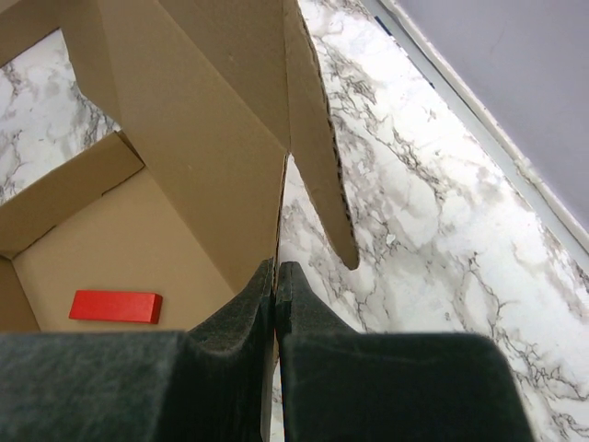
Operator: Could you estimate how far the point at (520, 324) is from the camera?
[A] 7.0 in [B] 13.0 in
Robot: [B] 13.0 in
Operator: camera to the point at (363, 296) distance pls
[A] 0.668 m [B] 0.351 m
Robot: [B] 0.351 m
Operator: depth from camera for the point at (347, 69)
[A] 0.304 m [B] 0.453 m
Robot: [B] 0.453 m
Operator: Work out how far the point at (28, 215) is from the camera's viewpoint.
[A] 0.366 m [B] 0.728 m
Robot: [A] 0.366 m
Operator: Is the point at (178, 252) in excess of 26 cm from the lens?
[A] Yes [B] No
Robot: [A] Yes
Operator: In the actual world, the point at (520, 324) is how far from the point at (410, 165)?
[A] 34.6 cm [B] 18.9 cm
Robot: [B] 18.9 cm
